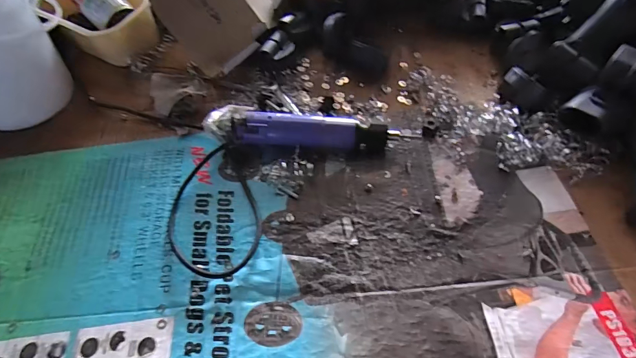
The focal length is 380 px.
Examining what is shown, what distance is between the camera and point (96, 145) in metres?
0.552

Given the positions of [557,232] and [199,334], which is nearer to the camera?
[199,334]

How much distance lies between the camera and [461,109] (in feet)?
1.758

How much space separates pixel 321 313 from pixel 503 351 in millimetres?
179

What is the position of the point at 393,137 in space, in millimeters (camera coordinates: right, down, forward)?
(98, -53, 498)

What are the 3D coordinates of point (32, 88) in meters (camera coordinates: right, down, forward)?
(-0.410, -0.130, 0.551)

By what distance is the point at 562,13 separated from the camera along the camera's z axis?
1.941ft

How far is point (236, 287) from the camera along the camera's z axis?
0.418 meters

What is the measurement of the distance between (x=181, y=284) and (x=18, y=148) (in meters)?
0.349

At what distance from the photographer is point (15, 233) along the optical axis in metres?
0.474

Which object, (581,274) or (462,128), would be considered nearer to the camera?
(581,274)

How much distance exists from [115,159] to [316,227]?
303mm

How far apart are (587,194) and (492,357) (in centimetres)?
23.6

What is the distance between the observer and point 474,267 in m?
0.423

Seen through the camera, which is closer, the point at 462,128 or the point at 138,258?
the point at 138,258

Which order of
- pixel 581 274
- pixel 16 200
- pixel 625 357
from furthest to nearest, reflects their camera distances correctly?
pixel 16 200 > pixel 581 274 > pixel 625 357

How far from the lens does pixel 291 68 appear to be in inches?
24.41

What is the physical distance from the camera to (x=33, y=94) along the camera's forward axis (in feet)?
1.822

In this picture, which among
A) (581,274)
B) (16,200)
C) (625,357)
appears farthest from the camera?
(16,200)

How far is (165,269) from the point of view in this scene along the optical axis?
17.17 inches

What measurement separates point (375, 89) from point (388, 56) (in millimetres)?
75

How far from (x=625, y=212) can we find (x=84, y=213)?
651mm

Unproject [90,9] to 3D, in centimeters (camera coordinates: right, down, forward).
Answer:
(-36.1, -26.9, 60.7)
